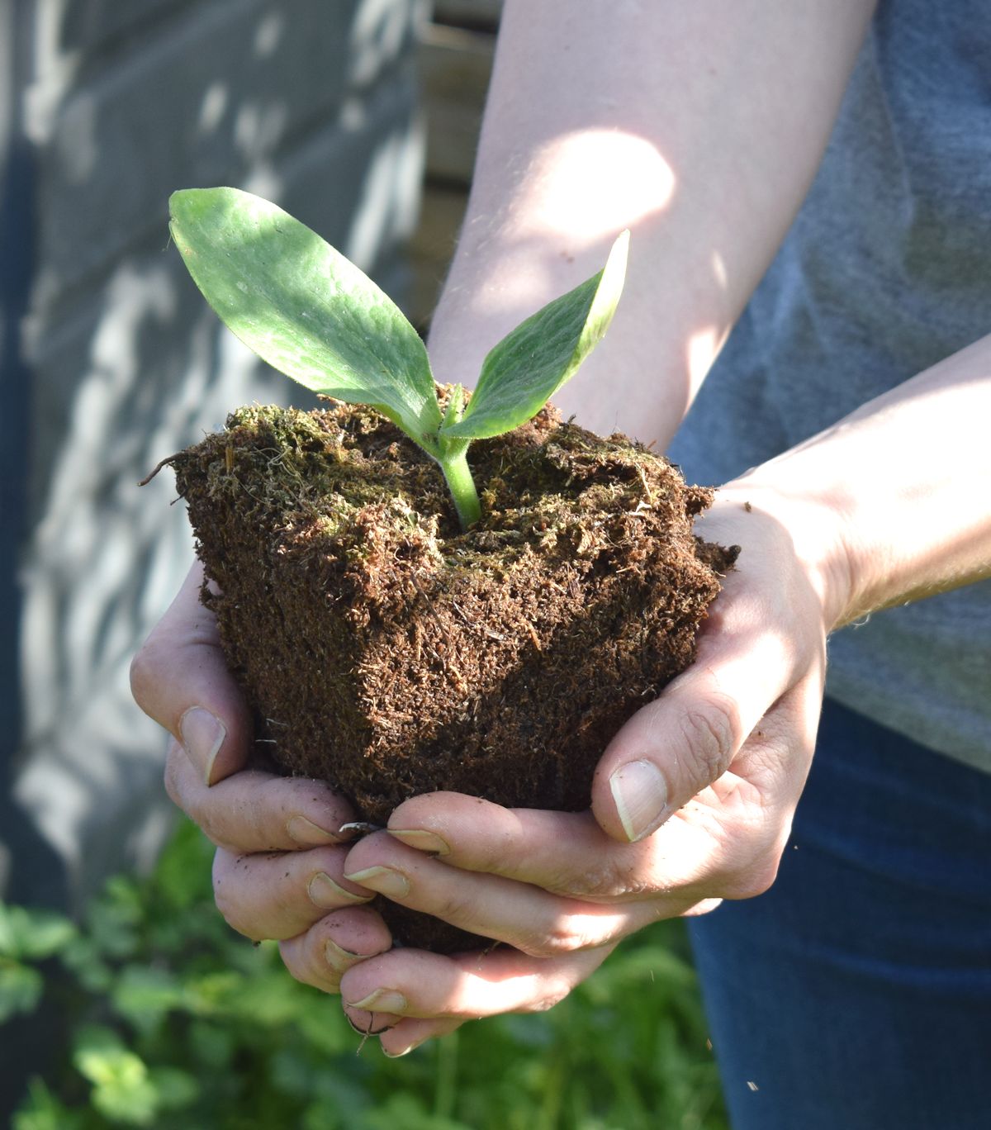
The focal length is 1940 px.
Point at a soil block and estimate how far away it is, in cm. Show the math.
Position in the image: (447, 602)
Endpoints: (207, 567), (690, 643)
Span in the image = √((690 − 207)² + (643 − 567)²) = 489 px
Actual span ≈ 9.3 cm
Distance from the camera = focal length × actual span / span in the image = 1940 × 9.3 / 489 = 36.9 cm
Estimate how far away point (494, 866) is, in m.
0.36
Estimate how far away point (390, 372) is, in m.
0.38
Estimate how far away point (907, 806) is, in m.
0.48
